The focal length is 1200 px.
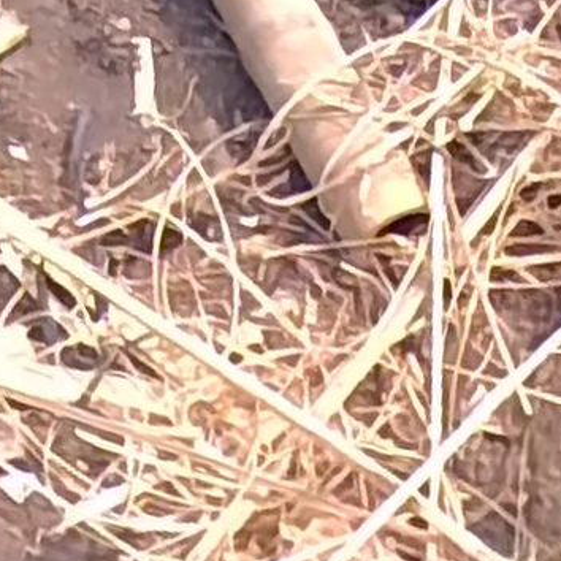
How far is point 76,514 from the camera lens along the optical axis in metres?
0.811

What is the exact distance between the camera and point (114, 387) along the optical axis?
0.847 meters

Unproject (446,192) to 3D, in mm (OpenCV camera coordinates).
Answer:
(119, -63, 856)

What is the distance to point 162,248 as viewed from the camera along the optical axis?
88.9 cm

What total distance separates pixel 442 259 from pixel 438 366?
0.076m

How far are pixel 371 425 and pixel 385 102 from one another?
0.236 m

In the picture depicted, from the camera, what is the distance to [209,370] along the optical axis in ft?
2.714

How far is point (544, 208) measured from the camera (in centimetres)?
89.9

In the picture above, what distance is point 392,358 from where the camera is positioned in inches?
33.33

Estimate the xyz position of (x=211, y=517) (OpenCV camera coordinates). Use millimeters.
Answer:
(-45, 154, 805)

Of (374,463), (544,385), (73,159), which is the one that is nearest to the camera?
(374,463)

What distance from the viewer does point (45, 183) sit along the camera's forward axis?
953 mm

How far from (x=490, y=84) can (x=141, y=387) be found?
0.332 metres

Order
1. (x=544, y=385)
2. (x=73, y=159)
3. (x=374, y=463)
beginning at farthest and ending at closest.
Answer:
(x=73, y=159)
(x=544, y=385)
(x=374, y=463)

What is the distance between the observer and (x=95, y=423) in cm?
82.9

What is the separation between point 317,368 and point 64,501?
0.621ft

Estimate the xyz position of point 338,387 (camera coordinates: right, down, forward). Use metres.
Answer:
(0.040, 0.072, 0.830)

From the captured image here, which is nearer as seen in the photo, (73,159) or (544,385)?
(544,385)

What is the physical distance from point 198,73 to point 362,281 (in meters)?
0.248

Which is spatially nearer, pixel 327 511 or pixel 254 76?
pixel 327 511

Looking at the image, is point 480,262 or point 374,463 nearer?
point 374,463

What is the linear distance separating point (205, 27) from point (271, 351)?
0.320 meters

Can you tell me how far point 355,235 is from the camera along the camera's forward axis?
0.867 m
